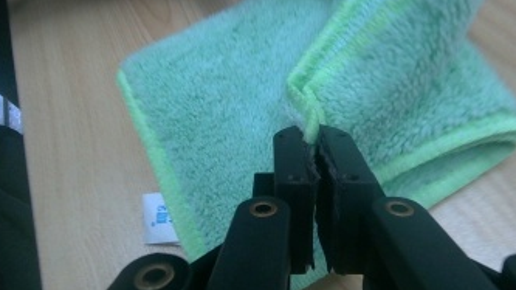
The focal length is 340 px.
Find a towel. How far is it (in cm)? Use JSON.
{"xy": [416, 90], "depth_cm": 9.4}
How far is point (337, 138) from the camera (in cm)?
8.8
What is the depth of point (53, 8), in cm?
23.0
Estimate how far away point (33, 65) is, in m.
0.206
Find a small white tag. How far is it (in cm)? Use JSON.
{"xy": [158, 224], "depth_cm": 13.9}
